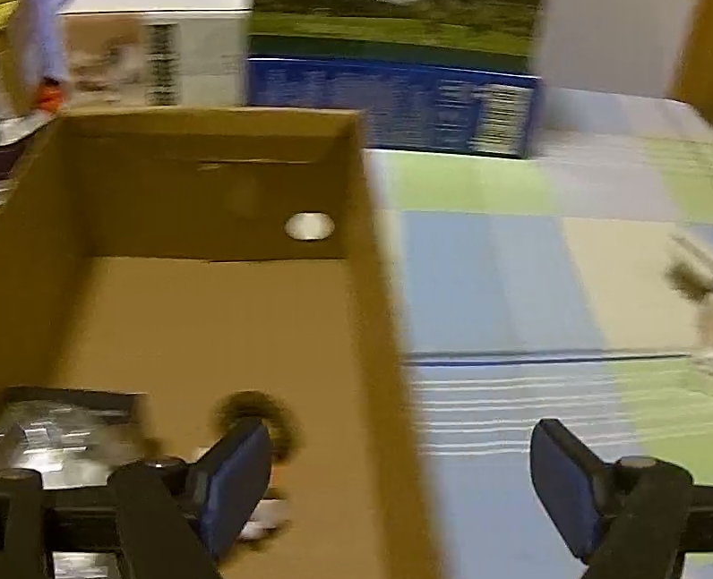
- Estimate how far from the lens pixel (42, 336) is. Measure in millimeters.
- 400 mm.
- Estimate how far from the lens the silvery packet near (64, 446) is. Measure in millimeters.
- 304 mm.
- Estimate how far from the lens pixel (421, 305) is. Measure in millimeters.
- 496 mm.
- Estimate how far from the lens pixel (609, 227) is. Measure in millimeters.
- 591 mm.
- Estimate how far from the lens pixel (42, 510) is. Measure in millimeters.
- 84 mm.
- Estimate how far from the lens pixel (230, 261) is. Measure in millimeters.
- 510 mm.
